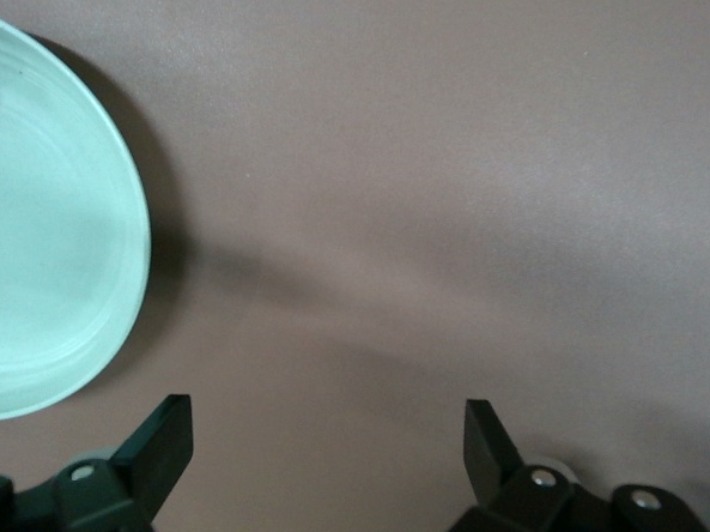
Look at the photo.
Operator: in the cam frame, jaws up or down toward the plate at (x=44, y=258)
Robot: Up
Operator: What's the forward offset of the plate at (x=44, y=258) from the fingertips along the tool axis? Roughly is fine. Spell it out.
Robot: Eight centimetres
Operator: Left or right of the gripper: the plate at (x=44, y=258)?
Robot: Left
